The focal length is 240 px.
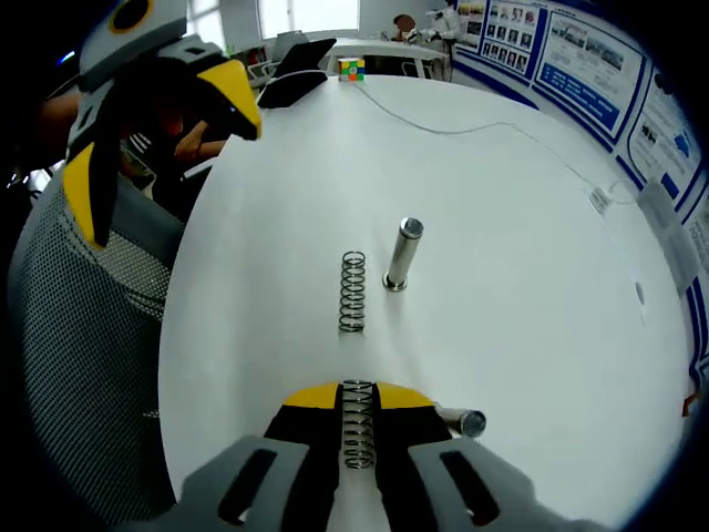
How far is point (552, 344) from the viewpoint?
0.433 feet

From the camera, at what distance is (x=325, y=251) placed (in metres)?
0.17

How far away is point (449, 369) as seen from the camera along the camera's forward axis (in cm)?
12.8

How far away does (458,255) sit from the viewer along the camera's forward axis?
0.17m

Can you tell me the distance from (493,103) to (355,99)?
1.279ft

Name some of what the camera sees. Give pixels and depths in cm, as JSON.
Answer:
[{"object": "standing pin", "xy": [402, 254], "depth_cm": 12.0}, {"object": "held spring", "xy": [357, 428], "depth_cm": 11.1}, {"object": "loose spring", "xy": [351, 290], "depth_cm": 15.4}]

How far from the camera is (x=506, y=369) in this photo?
126 millimetres

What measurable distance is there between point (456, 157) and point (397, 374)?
0.814 ft

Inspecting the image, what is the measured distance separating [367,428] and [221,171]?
0.30 meters

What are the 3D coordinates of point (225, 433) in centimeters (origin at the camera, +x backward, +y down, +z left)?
(-10.3, 10.1, 8.4)

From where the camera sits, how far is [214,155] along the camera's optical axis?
562 mm

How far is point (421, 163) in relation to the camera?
0.747 ft

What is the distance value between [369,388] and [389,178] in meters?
0.18

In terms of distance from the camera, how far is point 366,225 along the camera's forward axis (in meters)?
0.18

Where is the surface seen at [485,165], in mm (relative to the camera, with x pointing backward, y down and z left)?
(-237, -135, -158)

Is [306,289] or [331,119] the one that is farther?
[331,119]

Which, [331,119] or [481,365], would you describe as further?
[331,119]

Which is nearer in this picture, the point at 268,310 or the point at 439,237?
the point at 268,310
